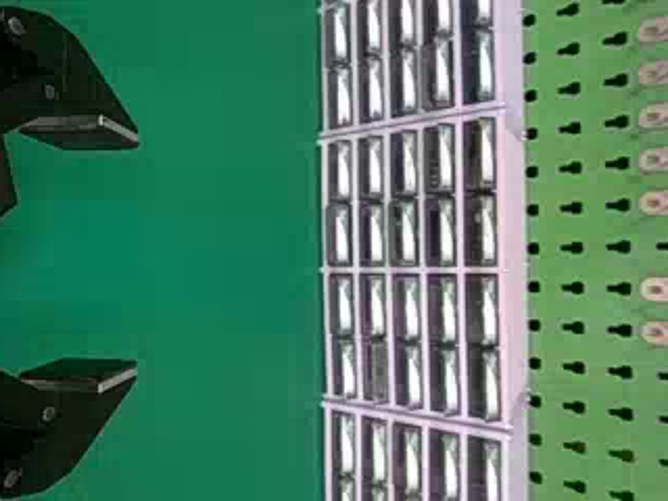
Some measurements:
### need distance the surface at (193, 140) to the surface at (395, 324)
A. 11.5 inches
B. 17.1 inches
A. 11.5 inches

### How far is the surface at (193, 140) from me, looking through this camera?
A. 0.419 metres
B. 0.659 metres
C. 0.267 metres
A. 0.419 metres

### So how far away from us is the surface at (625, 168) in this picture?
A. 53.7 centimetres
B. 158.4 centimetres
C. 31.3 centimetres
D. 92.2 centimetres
A. 53.7 centimetres

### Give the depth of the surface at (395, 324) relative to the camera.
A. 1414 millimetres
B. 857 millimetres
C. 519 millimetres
C. 519 millimetres

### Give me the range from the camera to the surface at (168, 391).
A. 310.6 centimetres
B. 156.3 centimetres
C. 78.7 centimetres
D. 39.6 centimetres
D. 39.6 centimetres

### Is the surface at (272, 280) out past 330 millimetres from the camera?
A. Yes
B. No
A. Yes

